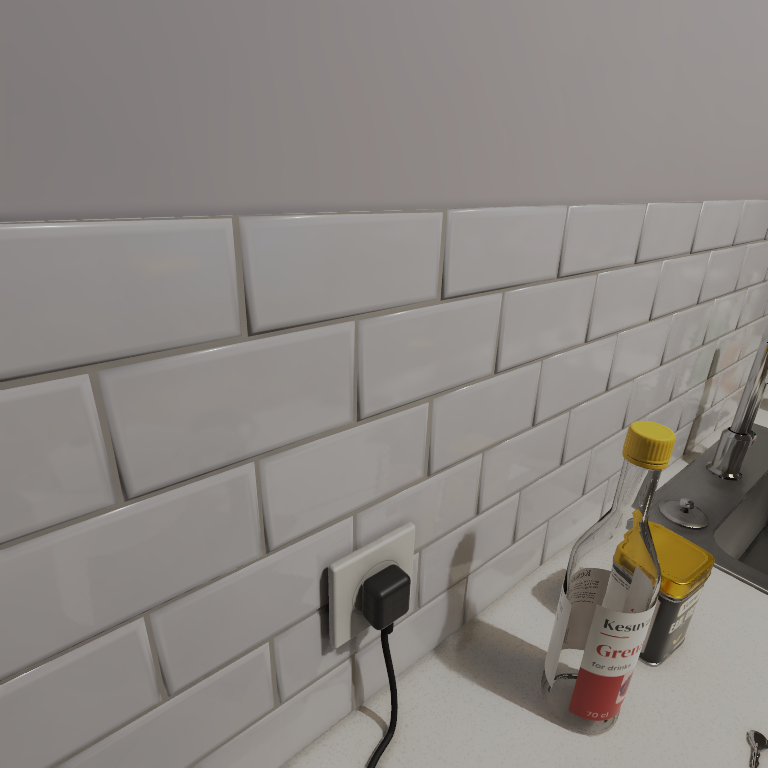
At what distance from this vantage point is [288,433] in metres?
0.31

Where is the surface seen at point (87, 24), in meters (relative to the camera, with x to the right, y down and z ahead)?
(-0.115, -0.139, 0.192)

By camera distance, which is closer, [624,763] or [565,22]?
[565,22]

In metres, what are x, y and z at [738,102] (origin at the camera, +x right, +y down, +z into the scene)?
(0.423, -0.336, 0.592)

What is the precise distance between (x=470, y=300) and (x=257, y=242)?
18.4 cm

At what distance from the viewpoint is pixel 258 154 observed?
24.9cm

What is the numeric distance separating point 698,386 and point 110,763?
916mm

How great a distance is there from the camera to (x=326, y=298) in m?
0.30

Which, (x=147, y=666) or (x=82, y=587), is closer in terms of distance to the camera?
(x=82, y=587)

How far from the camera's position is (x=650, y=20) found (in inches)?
16.74

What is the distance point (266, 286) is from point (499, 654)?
0.47m

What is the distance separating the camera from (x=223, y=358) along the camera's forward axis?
0.27 meters

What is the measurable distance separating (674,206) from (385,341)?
431 millimetres

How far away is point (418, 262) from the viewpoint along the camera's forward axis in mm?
337

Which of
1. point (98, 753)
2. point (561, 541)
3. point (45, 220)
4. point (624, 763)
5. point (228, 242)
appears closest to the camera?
point (45, 220)

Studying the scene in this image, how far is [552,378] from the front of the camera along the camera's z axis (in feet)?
1.66

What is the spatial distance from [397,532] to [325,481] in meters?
0.09

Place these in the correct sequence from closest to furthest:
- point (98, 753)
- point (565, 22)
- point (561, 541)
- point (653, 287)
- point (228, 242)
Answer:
point (228, 242)
point (98, 753)
point (565, 22)
point (653, 287)
point (561, 541)

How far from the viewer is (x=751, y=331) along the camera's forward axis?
946mm

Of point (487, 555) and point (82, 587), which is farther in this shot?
point (487, 555)

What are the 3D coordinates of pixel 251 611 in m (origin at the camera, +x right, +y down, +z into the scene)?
(-0.091, 0.157, 0.341)

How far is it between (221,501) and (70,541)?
0.08 m

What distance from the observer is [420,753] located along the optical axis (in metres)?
0.44
